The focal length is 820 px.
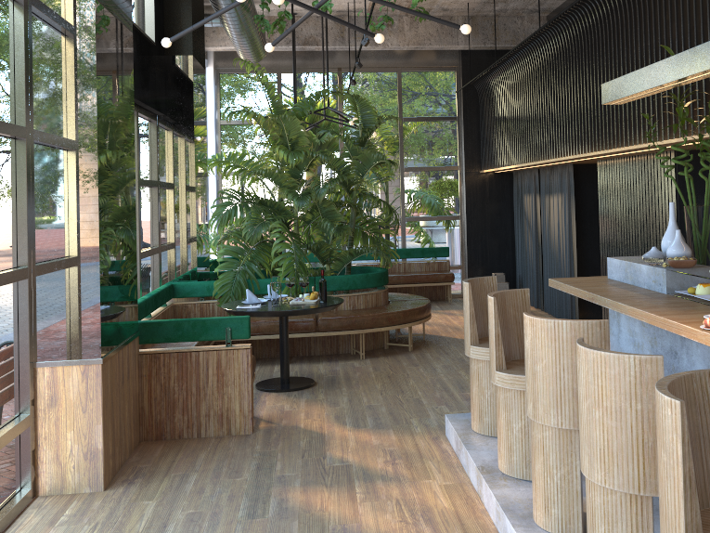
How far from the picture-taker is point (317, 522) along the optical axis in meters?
4.51

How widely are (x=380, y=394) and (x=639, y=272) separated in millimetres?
2733

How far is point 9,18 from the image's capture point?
4.80 m

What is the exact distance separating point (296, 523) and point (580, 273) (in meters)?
6.63

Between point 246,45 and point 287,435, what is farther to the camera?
point 246,45

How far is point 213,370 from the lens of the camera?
6.16 m

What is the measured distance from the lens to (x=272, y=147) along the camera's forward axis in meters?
9.31

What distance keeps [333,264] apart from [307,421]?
11.1 ft

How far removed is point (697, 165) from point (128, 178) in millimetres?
4813

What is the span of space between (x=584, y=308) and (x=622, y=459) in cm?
763

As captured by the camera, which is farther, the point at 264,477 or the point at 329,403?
the point at 329,403

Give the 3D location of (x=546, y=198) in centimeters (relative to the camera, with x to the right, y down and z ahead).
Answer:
(263, -93, 1116)

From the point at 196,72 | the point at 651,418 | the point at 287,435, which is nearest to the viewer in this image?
the point at 651,418

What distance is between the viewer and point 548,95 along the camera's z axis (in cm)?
918

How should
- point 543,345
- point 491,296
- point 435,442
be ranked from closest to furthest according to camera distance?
1. point 543,345
2. point 491,296
3. point 435,442

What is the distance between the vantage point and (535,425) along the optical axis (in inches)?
152

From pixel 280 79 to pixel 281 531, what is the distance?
9.71 m

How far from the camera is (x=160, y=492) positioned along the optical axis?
5105 millimetres

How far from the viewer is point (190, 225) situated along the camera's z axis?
904 cm

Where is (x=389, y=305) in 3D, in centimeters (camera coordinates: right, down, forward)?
(39, 43, 927)

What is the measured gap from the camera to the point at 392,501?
473 centimetres

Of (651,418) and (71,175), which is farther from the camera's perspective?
(71,175)

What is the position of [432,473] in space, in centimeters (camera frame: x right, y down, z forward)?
(48, 125, 516)
